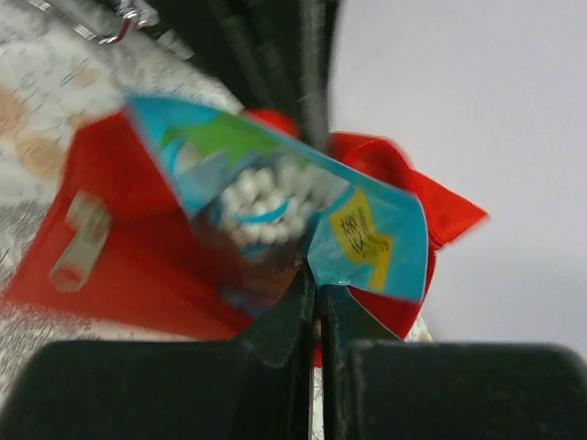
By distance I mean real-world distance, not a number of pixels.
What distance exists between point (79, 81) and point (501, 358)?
337mm

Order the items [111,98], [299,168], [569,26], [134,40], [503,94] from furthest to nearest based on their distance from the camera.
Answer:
[503,94], [569,26], [134,40], [111,98], [299,168]

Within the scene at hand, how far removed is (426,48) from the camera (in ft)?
1.466

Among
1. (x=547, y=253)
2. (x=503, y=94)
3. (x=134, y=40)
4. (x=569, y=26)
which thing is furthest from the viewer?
(x=547, y=253)

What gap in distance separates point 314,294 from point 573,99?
425 millimetres

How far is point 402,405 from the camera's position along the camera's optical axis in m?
0.030

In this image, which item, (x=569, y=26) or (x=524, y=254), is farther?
(x=524, y=254)

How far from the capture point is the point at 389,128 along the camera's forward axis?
51.7 cm

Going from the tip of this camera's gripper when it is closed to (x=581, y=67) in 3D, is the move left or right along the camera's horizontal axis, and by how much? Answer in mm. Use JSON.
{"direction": "right", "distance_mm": 278}

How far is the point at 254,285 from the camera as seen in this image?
0.137m

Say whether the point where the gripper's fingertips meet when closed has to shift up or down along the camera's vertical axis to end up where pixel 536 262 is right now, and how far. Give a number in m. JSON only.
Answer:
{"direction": "down", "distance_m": 0.035}

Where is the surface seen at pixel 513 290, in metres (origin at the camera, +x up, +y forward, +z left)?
(-0.097, 0.525, -0.304)

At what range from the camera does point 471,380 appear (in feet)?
0.100

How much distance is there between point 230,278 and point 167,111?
58 mm

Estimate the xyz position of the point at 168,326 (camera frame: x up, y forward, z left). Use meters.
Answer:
(-0.037, 0.138, 0.043)

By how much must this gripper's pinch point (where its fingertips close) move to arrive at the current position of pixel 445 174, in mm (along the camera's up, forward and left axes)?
(79, 355, -188)

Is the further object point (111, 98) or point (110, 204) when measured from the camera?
point (111, 98)

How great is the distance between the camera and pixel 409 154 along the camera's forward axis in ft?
1.698

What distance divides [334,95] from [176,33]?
1.418 feet

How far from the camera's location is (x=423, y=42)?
1.462 ft

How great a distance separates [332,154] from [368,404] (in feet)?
0.391

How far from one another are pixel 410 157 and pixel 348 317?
46.4cm

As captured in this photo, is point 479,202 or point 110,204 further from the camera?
point 479,202

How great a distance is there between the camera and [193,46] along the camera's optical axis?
0.436ft

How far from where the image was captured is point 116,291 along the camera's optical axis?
128 mm

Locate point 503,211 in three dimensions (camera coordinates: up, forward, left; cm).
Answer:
(1.1, 48.3, -26.6)

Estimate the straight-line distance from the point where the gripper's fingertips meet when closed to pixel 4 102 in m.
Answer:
0.238
